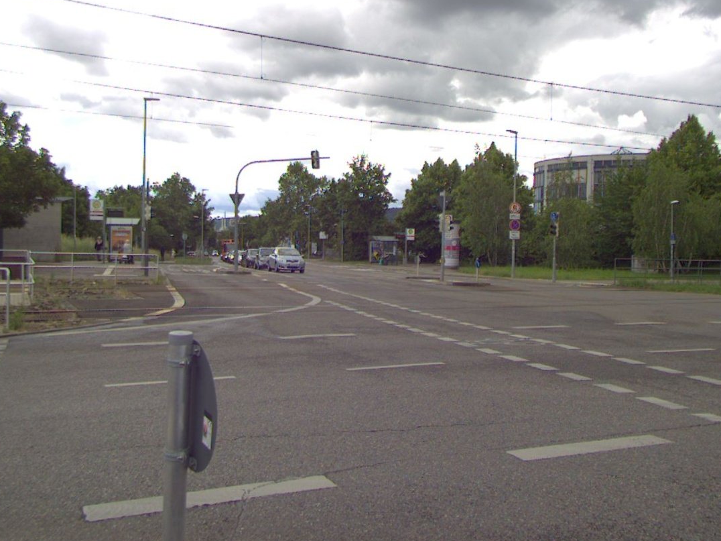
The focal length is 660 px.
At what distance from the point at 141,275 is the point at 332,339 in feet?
55.0

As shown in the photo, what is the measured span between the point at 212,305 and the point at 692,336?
1020 centimetres

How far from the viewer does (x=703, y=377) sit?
27.6 feet

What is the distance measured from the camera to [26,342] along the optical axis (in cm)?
954

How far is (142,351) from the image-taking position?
899cm

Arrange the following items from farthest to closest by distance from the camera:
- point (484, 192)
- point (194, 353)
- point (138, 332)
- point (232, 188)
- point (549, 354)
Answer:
point (484, 192)
point (232, 188)
point (138, 332)
point (549, 354)
point (194, 353)

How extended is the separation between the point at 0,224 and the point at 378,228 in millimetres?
42705

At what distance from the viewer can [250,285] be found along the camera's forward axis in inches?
909

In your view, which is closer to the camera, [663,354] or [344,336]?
[663,354]

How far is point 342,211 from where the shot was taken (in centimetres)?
7182

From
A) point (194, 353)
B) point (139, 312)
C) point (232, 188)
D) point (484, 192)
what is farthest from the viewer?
point (484, 192)

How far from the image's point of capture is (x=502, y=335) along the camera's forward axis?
1183 centimetres

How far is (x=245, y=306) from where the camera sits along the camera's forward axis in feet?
52.4

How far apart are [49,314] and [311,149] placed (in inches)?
930

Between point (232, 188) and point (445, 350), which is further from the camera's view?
point (232, 188)

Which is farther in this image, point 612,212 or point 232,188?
point 612,212

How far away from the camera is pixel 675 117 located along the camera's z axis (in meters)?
59.0

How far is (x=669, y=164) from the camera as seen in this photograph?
46682mm

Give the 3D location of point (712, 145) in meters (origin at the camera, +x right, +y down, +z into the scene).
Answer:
(29.91, -10.36, 58.66)

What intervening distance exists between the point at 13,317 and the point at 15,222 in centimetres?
2053

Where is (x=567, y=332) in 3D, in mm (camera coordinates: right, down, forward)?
(3823, 1103, 12768)

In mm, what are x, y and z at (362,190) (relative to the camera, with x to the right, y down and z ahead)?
(84, -8105, 69470)

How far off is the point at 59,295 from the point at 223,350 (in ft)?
30.9
